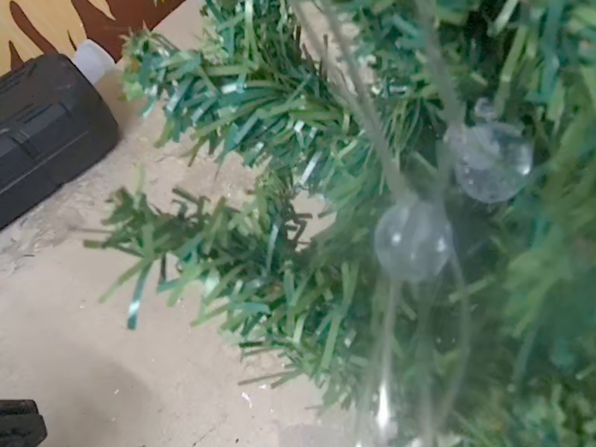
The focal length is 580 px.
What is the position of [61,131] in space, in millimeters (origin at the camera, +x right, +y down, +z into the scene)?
(-223, -79, 574)

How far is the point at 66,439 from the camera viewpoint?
16.01 inches

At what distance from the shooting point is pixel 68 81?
592mm

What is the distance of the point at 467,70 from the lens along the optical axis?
0.384 feet

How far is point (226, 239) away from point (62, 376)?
0.362 metres

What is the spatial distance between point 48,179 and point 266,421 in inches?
14.02

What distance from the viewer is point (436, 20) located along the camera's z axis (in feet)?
0.375

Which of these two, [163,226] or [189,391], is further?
[189,391]

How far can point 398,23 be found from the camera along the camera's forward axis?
4.67 inches

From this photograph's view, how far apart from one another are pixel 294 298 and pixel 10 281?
481mm

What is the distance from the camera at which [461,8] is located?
110 millimetres

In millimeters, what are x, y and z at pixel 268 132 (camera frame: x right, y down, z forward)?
(-8, -25, 179)

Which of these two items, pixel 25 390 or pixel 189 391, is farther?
pixel 25 390

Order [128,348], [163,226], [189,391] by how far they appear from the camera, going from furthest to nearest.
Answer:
[128,348] > [189,391] > [163,226]

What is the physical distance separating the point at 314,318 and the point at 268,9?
88 millimetres

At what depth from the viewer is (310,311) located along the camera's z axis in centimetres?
13.6

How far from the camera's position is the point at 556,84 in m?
0.103

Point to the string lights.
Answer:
(410, 240)
